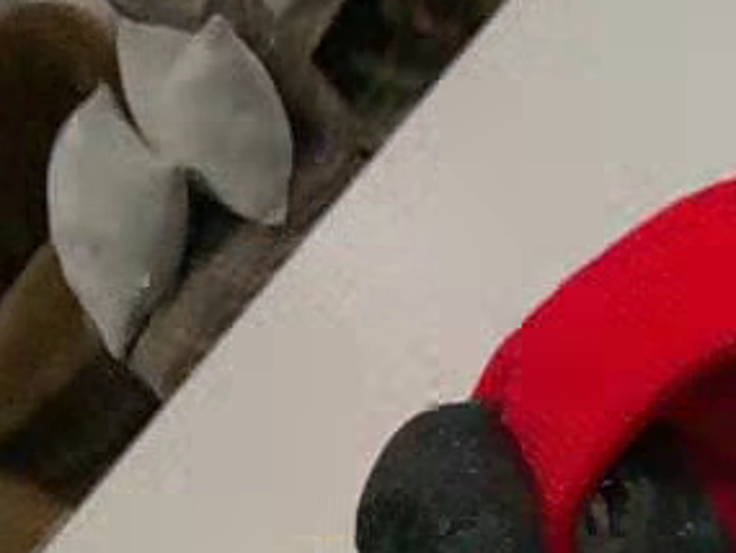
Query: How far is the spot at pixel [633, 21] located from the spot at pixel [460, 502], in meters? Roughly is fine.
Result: 0.47
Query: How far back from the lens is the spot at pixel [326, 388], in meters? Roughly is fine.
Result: 0.51
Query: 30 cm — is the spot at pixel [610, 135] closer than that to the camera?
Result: No
